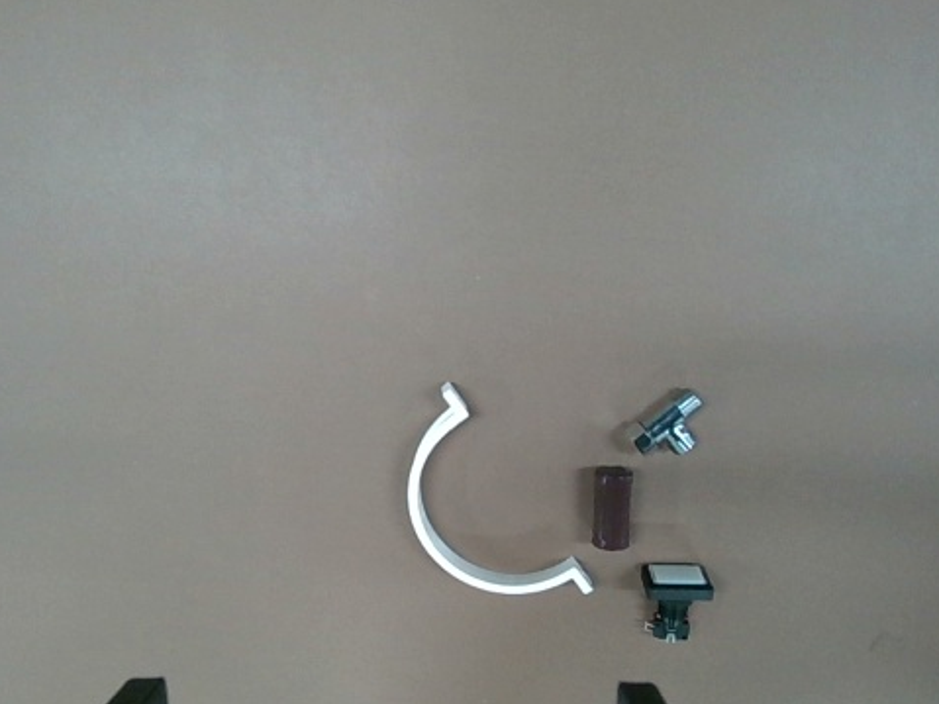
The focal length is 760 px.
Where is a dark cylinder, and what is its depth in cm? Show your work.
Position in the image: (614, 479)
Edges: (611, 550), (613, 467)
Size in pixels = sqrt((613 - 611)^2 + (550 - 467)^2) = 83 px
Actual size: about 6.5 cm
Distance from the camera = focal length * actual size / size in pixels = 760 * 6.5 / 83 = 59.5 cm
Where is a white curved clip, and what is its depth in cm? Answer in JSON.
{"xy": [514, 585], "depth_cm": 61.0}
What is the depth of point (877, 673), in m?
0.627
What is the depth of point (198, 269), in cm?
58.6
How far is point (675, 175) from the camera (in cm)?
54.4
